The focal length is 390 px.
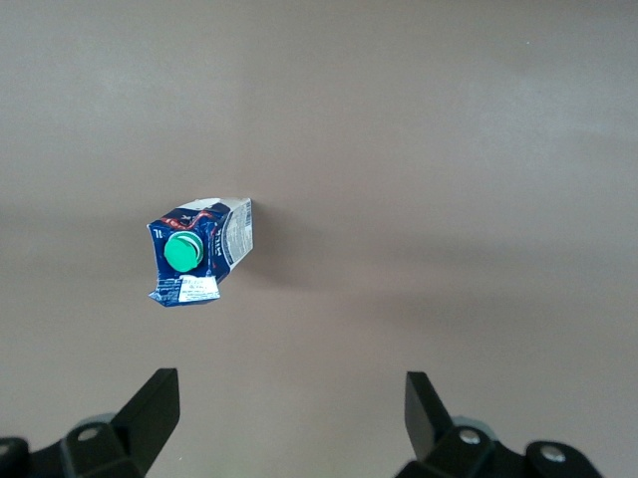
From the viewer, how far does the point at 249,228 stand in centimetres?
50.9

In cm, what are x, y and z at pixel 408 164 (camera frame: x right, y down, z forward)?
(11.5, -10.0, 51.1)

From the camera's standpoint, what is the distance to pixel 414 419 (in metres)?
0.14

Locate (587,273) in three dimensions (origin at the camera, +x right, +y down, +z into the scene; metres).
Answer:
(0.384, 0.047, 0.551)

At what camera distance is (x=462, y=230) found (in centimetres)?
53.4

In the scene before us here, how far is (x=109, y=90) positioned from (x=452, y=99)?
1.423 feet

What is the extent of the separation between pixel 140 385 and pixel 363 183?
448mm

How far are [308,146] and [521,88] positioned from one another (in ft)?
0.93

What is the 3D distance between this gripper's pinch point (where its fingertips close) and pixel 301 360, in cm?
43.0

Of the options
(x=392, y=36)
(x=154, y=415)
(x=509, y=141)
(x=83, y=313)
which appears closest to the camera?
(x=154, y=415)

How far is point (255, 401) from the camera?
1.940 feet

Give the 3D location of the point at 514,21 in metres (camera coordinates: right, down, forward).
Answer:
(0.239, -0.271, 0.472)

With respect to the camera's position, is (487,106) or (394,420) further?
(394,420)

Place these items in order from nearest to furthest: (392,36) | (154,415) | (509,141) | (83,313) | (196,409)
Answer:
(154,415), (392,36), (509,141), (83,313), (196,409)

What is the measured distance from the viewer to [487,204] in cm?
52.6

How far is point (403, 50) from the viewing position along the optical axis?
1.565ft

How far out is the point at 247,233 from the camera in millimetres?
494

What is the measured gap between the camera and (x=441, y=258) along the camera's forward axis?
0.54 m

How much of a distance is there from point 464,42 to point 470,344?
0.42 m

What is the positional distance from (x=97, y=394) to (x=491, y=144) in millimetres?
676

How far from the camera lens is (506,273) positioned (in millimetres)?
550

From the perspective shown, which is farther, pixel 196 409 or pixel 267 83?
pixel 196 409

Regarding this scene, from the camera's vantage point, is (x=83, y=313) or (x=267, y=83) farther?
(x=83, y=313)

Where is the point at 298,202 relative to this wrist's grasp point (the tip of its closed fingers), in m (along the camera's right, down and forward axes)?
(-0.020, -0.111, 0.356)

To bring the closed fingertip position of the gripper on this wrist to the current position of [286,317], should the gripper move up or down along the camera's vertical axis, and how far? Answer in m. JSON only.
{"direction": "down", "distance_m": 0.051}

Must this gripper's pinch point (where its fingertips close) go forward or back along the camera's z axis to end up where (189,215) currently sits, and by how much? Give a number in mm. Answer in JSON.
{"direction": "forward", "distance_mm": 214}

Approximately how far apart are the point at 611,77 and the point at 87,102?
2.186 feet
